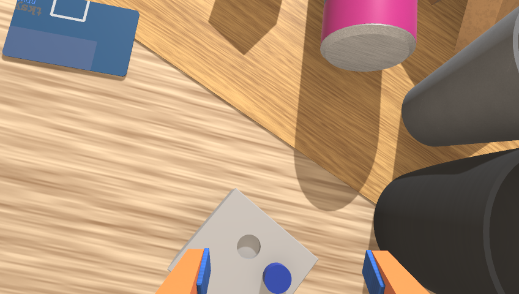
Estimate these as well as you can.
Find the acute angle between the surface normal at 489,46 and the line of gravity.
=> 84°
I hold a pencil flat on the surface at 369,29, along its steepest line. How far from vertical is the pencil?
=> 40°
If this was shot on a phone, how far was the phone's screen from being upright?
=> 78°
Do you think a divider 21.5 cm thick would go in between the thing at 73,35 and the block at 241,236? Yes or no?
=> no
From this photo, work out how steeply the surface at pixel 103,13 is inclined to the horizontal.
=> 0°
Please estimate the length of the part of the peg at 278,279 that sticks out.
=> 0.7 cm
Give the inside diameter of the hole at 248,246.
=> 1.4 cm
